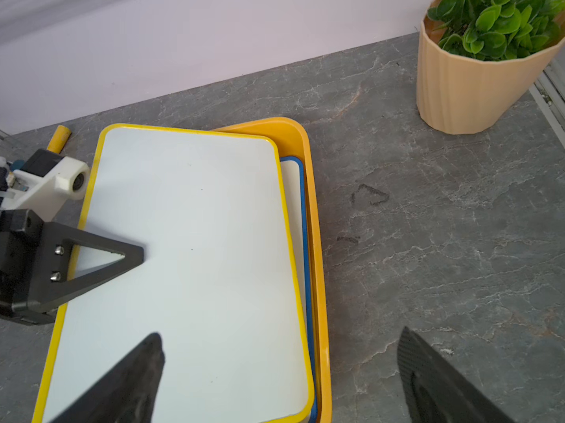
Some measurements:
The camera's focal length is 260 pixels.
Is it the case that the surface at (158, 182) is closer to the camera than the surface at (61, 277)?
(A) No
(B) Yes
(A)
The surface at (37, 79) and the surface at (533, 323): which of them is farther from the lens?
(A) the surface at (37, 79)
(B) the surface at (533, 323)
(A)
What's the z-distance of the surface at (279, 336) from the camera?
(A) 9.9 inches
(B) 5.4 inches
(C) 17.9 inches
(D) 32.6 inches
(A)
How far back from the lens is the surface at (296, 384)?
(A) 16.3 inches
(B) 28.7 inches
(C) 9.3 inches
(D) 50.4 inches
(C)
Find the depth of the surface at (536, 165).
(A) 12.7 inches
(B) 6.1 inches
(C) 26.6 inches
(A)
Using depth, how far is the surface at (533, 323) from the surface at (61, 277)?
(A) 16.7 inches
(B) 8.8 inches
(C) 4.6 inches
(A)
